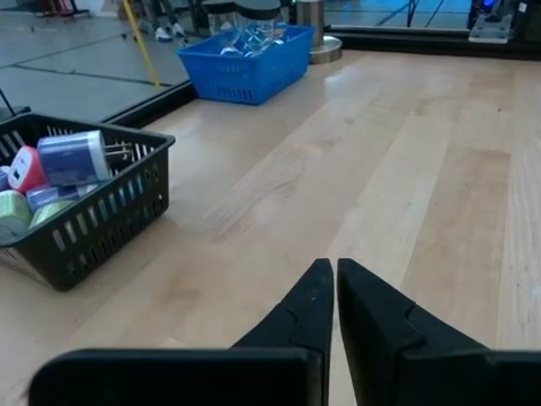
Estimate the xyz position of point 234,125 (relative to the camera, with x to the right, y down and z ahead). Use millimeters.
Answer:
(-35, -79, 379)

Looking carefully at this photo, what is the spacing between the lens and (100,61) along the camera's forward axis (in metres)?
3.862

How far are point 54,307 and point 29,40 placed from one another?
239.66 inches

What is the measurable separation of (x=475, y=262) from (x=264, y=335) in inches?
6.90

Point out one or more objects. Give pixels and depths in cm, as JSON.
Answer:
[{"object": "black bin", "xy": [104, 227], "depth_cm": 21.6}]

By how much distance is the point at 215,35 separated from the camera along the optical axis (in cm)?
45.1

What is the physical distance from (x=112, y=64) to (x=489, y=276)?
162.70 inches

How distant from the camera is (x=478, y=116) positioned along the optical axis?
1.121ft

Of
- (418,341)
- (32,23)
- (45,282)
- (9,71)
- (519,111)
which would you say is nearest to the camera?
(418,341)

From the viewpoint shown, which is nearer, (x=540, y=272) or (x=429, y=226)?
(x=540, y=272)

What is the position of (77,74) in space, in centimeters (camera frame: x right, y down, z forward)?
(-179.7, -119.6, 354.5)

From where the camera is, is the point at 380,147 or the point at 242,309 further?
the point at 380,147

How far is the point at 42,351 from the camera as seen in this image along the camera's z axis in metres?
0.180

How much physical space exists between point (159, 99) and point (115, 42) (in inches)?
190.21

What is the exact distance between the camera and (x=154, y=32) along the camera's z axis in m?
4.423

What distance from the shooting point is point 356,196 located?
257mm

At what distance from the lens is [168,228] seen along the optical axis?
249 millimetres

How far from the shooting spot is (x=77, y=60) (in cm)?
399.0
